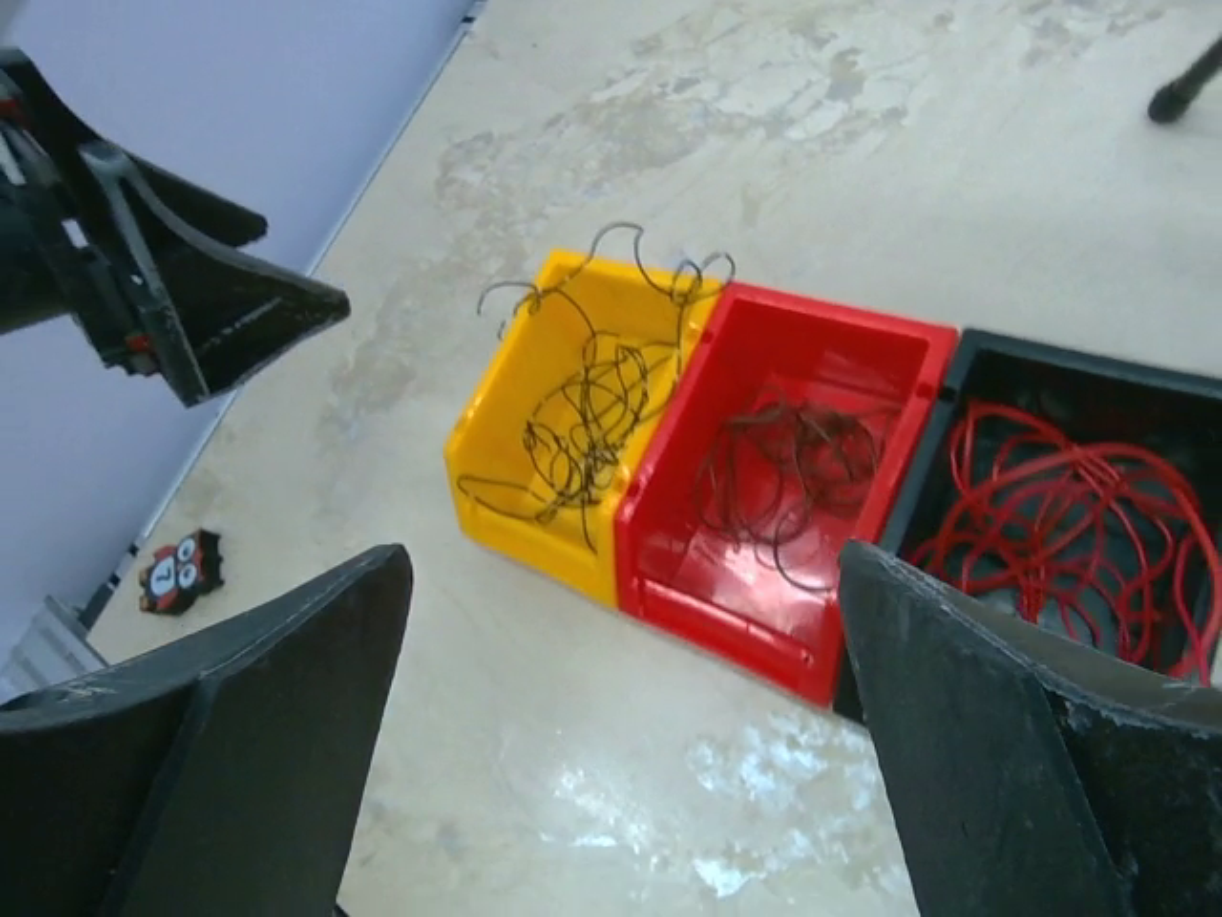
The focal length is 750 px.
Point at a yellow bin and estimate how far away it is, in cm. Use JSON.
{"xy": [545, 447], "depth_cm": 47.8}
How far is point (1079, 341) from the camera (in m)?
0.390
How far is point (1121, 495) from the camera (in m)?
0.341
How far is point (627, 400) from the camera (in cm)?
48.0
